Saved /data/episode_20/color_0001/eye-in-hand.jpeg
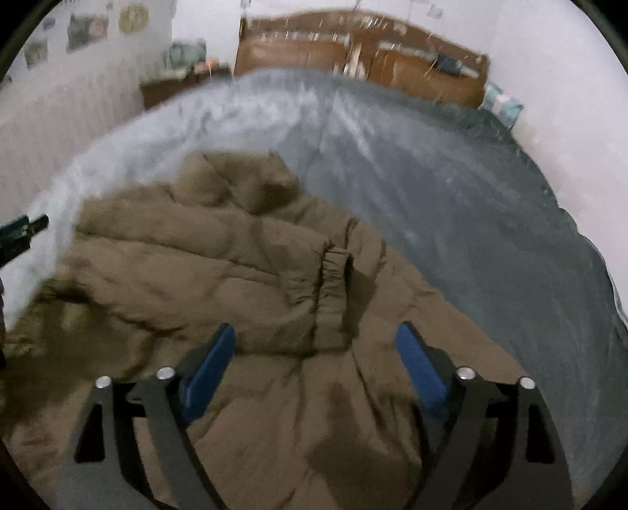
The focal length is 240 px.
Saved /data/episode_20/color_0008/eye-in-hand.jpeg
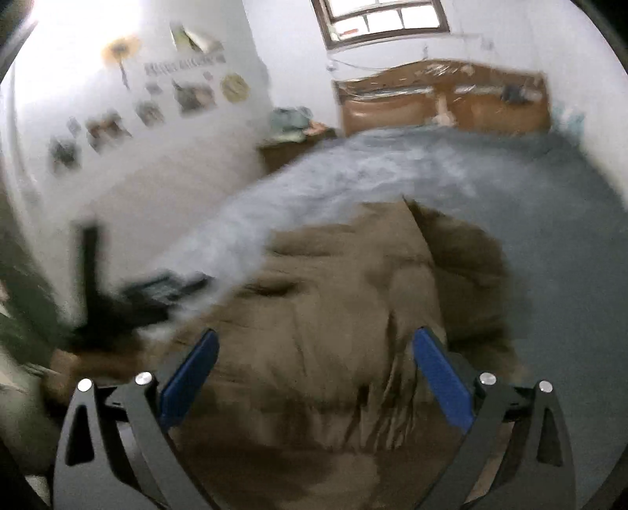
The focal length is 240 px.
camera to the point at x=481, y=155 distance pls 34.5 inches or so.
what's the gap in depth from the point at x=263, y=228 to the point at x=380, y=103 Looks like 29.6 inches.
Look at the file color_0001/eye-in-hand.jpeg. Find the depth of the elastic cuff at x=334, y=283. 8.4 inches, roughly.
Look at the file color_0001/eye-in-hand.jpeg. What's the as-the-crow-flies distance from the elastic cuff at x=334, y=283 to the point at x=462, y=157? 26.4 inches
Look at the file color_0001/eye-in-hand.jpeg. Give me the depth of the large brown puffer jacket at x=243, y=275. Looks like 8.6 inches.
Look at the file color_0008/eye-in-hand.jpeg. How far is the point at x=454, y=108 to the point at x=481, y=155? Roughly 25.1 inches in a straight line.
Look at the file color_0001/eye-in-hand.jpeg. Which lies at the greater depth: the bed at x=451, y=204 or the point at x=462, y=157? Looks like the point at x=462, y=157.
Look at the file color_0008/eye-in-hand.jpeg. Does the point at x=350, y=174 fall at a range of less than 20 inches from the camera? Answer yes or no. no
